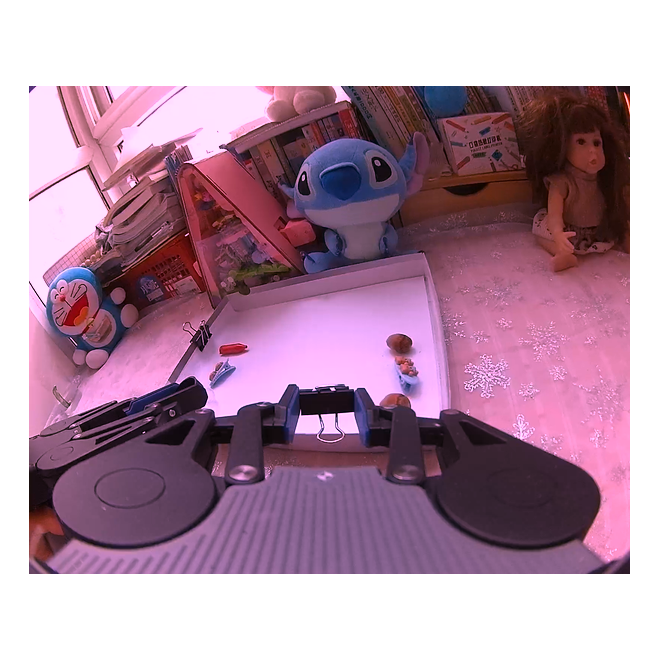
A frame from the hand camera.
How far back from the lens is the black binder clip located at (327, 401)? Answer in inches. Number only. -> 5.6
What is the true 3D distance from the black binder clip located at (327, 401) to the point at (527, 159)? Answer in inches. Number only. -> 15.7
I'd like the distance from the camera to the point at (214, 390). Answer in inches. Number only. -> 11.9
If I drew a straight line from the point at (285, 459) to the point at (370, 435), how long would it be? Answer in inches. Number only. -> 5.7
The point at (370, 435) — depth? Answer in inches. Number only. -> 3.6
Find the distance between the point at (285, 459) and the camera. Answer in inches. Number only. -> 8.2
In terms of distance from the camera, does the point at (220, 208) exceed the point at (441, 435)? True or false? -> True
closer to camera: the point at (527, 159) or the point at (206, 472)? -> point at (206, 472)
